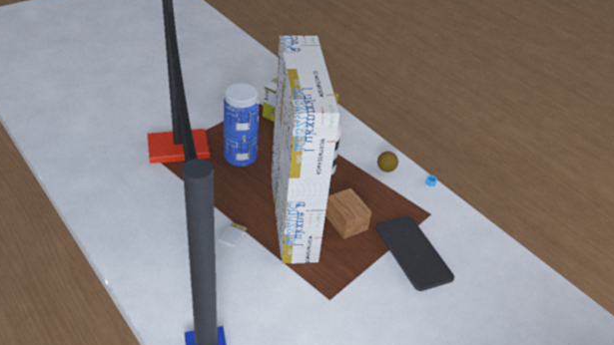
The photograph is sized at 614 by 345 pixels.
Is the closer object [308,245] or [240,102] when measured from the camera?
[308,245]

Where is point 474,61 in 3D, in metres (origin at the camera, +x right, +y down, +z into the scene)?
(0.759, -0.505, 2.750)

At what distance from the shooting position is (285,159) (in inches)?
34.35

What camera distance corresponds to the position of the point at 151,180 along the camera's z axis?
3.498ft

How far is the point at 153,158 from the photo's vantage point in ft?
3.572

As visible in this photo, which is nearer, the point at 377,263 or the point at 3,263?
the point at 377,263

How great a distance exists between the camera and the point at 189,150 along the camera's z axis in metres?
0.668

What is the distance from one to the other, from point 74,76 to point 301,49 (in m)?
0.642

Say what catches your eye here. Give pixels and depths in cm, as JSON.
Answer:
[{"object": "phone", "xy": [414, 253], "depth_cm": 97.6}, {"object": "jar", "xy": [241, 124], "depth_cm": 104.1}, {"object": "box", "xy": [303, 147], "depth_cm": 79.4}, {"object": "ball", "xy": [387, 162], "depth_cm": 110.8}]

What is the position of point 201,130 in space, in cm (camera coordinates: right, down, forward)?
(-20.4, -8.1, 115.9)

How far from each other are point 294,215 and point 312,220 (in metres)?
0.031

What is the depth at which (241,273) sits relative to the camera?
0.929m

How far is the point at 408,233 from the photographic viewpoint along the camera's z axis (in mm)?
1008

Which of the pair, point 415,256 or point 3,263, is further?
point 3,263

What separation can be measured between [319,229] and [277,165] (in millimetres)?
144

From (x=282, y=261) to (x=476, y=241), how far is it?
332 millimetres

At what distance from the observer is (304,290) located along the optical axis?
0.915 m

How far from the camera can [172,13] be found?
86.1 cm
